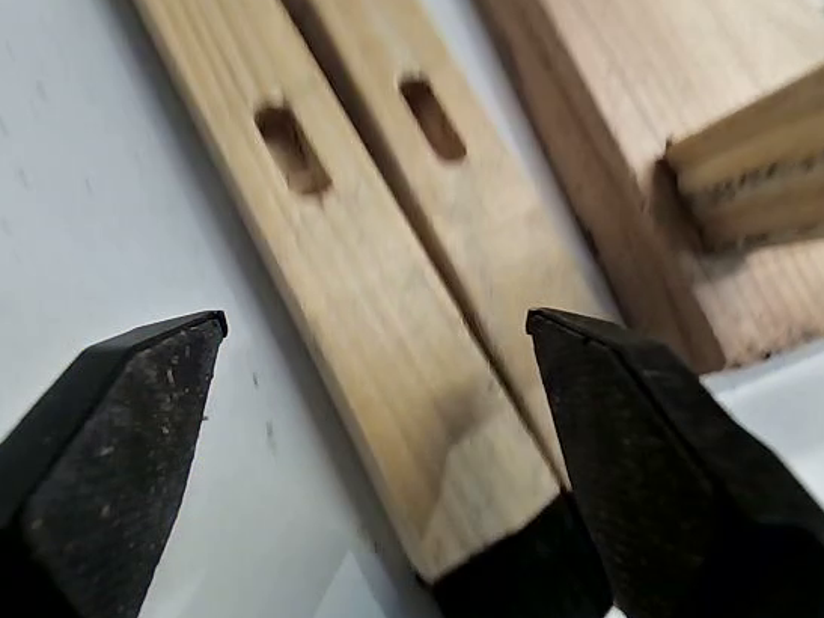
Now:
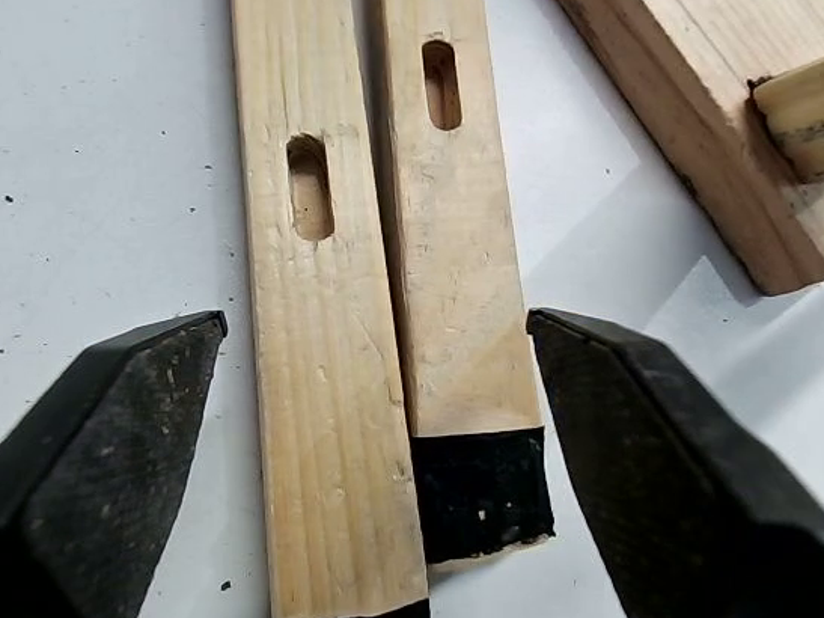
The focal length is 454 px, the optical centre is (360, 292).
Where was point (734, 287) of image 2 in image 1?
hidden
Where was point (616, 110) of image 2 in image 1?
[531, 153]
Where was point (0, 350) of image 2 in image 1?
out of view
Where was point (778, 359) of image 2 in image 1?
hidden
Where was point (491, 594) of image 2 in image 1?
out of view
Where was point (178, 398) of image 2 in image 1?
on the gripper
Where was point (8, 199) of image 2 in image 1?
out of view
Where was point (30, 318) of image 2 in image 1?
out of view
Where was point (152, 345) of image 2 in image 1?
on the gripper
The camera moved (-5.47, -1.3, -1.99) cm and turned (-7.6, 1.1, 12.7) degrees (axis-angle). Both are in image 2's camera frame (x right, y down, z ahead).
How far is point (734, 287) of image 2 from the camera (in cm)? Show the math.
Same point in image 1: hidden, so can't triangulate
Depth ≈ 16.6 cm
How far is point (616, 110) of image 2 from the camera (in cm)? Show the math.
Same point in image 1: (531, 153)
Lens distortion: small
Corrected for the turn = (531, 153) rotated by (7.6, -1.1, -12.7) degrees = (487, 50)
Parallax in x = 487 − 616 = -129 px
Pixels from centre = 487 − 360 = 127 px
Depth = (focal length × move right − pixels from centre × move ahead) / parallax = (454 × (-5.47) − 127 × (-1.99)) / (-129) = (-2483.38 − (-252.73)) / (-129) = -2230.65 / (-129) = 17.3 cm
